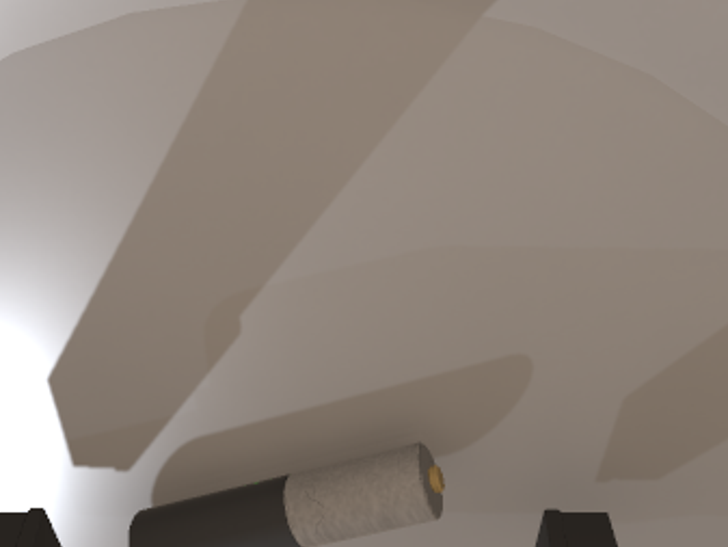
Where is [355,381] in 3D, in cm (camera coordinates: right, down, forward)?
(-0.1, 1.4, 11.1)

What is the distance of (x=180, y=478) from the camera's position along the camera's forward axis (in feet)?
0.409

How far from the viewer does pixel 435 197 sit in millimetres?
93

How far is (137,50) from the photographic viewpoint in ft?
0.274

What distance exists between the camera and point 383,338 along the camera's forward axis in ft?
0.349

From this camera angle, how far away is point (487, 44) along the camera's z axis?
8.2cm

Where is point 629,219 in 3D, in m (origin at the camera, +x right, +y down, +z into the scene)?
(0.029, -0.006, 0.094)

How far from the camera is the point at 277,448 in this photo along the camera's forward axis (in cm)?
12.0

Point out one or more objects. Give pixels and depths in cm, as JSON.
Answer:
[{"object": "plate", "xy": [372, 230], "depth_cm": 9.6}, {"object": "battery", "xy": [288, 513], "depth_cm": 11.5}]

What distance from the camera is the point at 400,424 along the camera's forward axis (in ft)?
0.381

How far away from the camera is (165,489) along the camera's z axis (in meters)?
0.126
